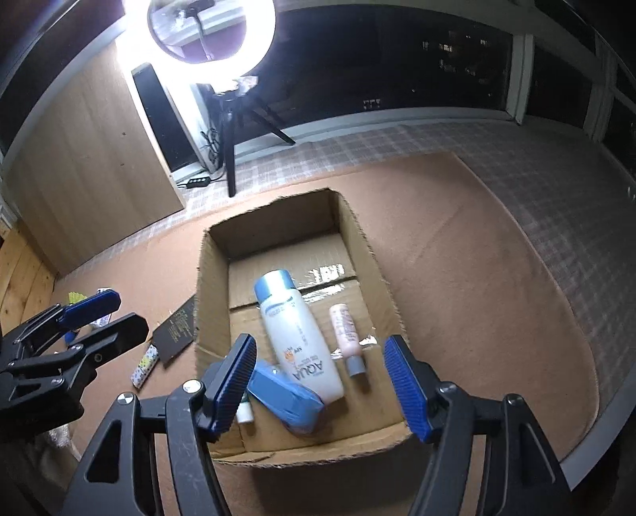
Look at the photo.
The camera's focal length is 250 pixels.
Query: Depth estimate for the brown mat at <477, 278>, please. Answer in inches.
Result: 10.0 inches
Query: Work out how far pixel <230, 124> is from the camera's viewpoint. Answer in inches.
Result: 14.1 inches
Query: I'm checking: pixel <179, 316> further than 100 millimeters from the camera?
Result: Yes
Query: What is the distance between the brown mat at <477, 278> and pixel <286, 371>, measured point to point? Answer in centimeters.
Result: 24.0 centimeters
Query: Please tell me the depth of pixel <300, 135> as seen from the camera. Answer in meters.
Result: 0.500 meters
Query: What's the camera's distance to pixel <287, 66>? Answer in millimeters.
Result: 387 millimeters
